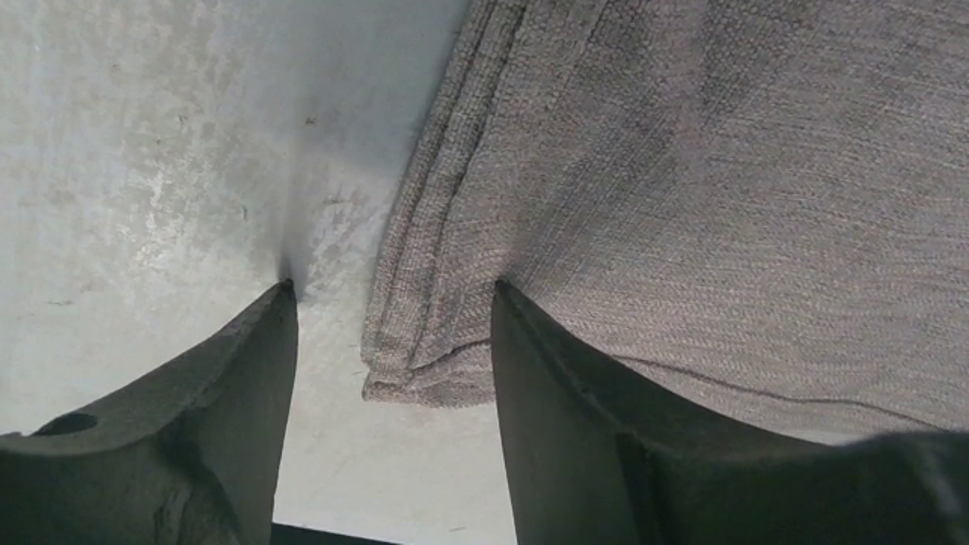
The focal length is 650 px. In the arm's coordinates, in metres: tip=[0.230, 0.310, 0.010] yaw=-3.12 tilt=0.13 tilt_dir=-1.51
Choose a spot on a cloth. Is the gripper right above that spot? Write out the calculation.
Cloth: pixel (725, 154)
Where the gripper would land: (393, 293)
Gap right in the image ≈ 0.062 m
Gap up in the image ≈ 0.041 m
Image right, in the arm's axes = (cos(yaw), sin(yaw)) = (cos(-3.12), sin(-3.12)) = (-1.000, -0.022)
Image up, in the arm's axes = (-sin(yaw), cos(yaw)) = (0.022, -1.000)
Move = gap right × image right + gap up × image up = 0.062 × (-1.000, -0.022) + 0.041 × (0.022, -1.000) = (-0.061, -0.042) m
Target = tip + move = (0.230, 0.310) + (-0.061, -0.042) = (0.169, 0.268) m
Length of the move = √((-0.061)² + (-0.042)²) = 0.074 m
Lined up (within 0.02 m)? 0.074 ≥ 0.02, so no
